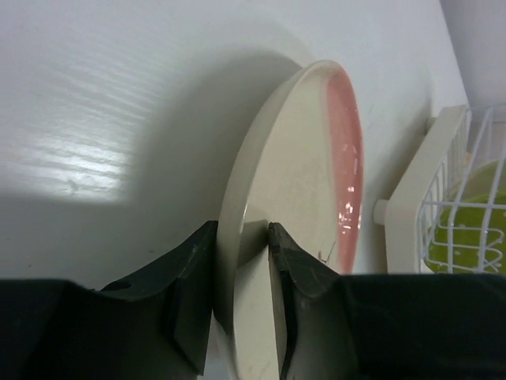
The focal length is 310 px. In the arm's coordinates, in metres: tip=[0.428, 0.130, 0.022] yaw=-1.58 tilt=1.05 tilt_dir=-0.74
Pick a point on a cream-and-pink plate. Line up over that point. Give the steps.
Cream-and-pink plate: pixel (296, 177)
Going straight down, the gripper lands at: (243, 217)
Gap right in the image: about 0.049 m
Gap up in the image: about 0.012 m
Image right, in the arm's axes = (cos(yaw), sin(yaw)) = (cos(-1.58), sin(-1.58)) = (-0.009, -1.000)
Image up, in the arm's axes = (-sin(yaw), cos(yaw)) = (1.000, -0.009)
Move = gap right * image right + gap up * image up = 0.049 * (-0.009, -1.000) + 0.012 * (1.000, -0.009) = (0.012, -0.049) m
Target = tip + move = (0.428, 0.130) + (0.012, -0.049) = (0.440, 0.081) m
Length of the move = sqrt(0.012^2 + (-0.049)^2) = 0.050 m
Lined up before moving (within 0.02 m)? 0.050 >= 0.02, so no
